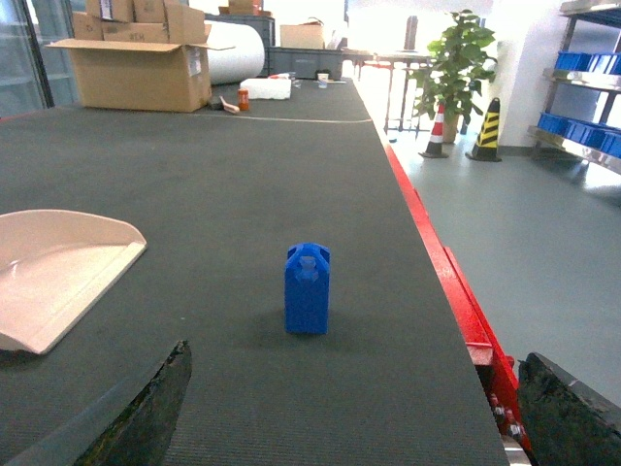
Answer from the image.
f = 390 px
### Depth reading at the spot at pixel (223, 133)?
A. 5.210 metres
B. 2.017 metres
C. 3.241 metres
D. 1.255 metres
D.

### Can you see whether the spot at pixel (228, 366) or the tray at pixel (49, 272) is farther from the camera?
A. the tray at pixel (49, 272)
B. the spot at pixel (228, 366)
A.

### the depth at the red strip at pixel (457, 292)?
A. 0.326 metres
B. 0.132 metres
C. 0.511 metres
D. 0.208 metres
C.

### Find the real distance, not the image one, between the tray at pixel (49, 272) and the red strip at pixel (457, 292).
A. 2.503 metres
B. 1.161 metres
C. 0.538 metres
C.

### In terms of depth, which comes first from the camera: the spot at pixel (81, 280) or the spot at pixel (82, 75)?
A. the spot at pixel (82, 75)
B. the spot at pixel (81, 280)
B.

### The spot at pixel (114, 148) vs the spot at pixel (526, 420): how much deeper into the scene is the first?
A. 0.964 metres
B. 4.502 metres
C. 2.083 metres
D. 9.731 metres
A.

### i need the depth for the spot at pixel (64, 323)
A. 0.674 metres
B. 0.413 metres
B.

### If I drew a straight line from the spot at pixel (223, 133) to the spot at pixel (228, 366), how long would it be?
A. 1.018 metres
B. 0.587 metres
A.

